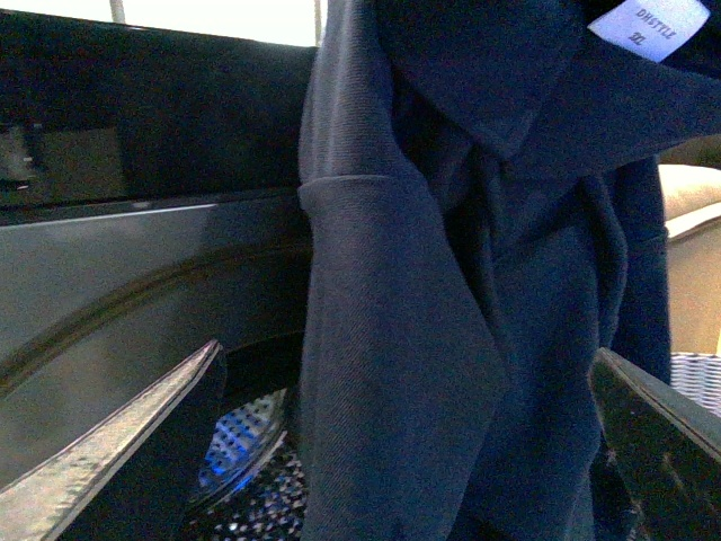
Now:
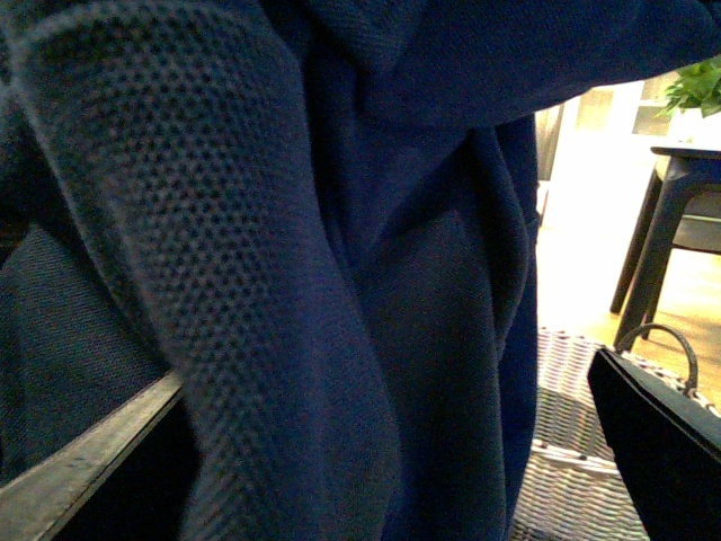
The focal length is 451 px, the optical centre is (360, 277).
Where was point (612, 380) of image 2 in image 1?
on the gripper
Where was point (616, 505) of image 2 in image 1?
out of view
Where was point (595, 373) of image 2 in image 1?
on the gripper
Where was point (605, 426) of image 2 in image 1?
on the gripper
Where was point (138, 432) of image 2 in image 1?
on the gripper
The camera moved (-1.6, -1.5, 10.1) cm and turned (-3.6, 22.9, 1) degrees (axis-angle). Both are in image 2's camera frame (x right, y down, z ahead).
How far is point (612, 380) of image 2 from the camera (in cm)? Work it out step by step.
Match in image 1: it moves with the camera, so can't triangulate
Estimated depth ≈ 9.3 cm
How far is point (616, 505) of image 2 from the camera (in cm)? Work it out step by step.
Match in image 1: out of view, so can't triangulate
Estimated depth ≈ 42.1 cm
